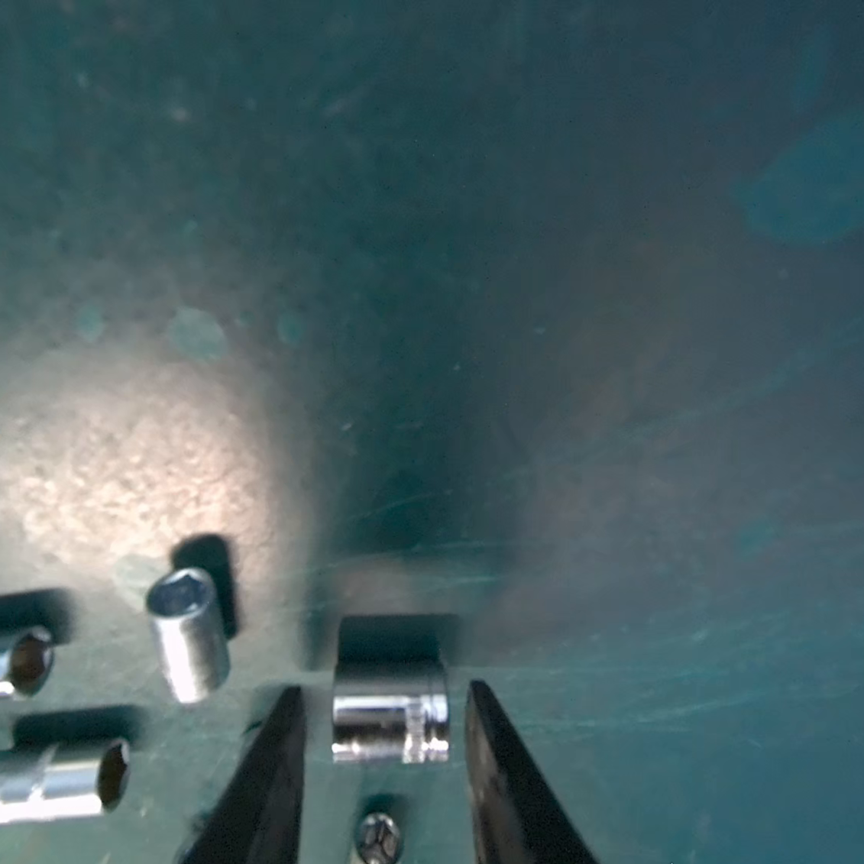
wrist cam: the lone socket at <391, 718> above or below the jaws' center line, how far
Up: 0.3 inches

